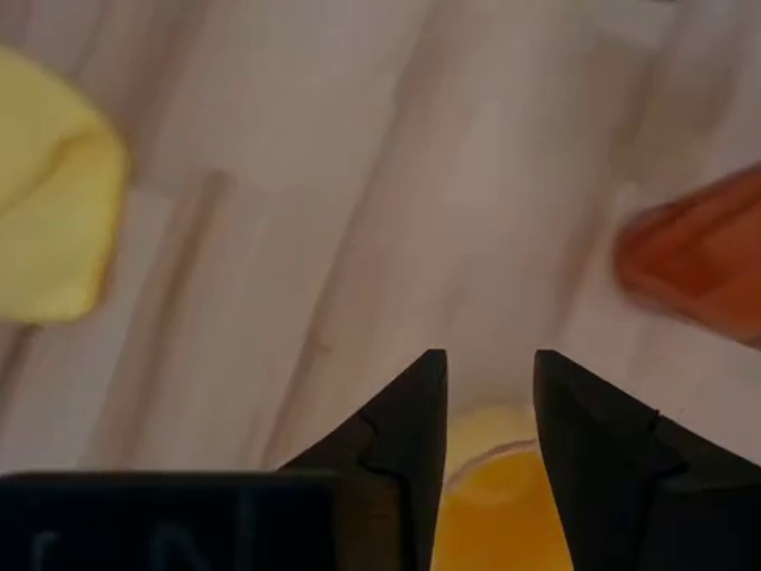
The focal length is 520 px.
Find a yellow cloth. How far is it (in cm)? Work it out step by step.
Pixel: (32, 156)
Edges: (34, 64), (34, 321)
Size in the image = 321 - 64 = 257 px
True size ≈ 13.0 cm
Distance from the camera = focal length × true size / size in the image = 520 × 13.0 / 257 = 26.3 cm
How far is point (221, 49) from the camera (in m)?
0.276
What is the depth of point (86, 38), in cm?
26.8
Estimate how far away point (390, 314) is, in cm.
29.3
